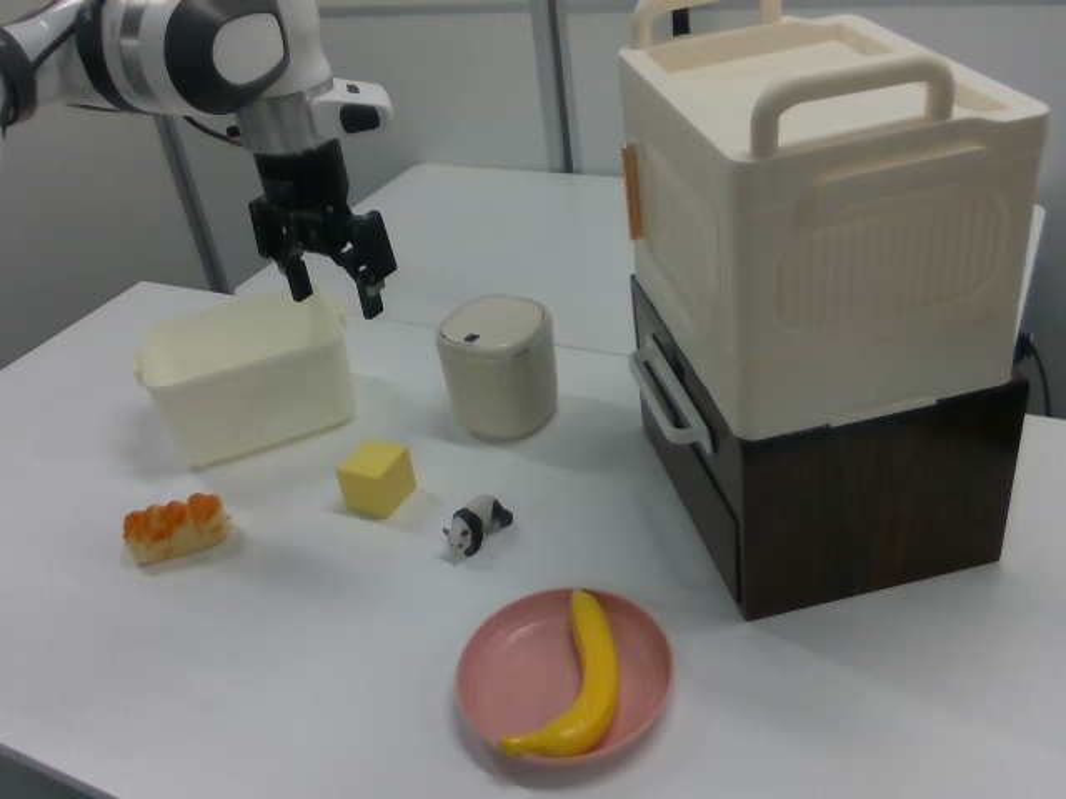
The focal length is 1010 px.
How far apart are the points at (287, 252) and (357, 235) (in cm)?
9.6
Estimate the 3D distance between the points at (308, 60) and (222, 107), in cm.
10.2
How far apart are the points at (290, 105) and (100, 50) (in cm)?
14.7
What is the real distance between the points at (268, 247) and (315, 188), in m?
0.119
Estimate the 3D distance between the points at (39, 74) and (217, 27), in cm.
14.1
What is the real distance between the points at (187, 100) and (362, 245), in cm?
20.1
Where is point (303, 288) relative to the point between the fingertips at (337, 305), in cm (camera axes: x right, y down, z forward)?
-3.6, -1.8, 1.8
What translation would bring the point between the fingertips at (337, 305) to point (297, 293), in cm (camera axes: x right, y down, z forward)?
-4.1, -1.2, 1.2
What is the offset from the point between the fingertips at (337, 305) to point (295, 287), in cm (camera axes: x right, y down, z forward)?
-4.2, -1.9, 0.8
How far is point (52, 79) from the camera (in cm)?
75.1
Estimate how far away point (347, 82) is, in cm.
88.0
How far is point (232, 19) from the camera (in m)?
0.727
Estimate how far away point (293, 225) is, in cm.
91.7
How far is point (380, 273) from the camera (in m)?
0.905
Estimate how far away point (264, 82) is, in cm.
77.6
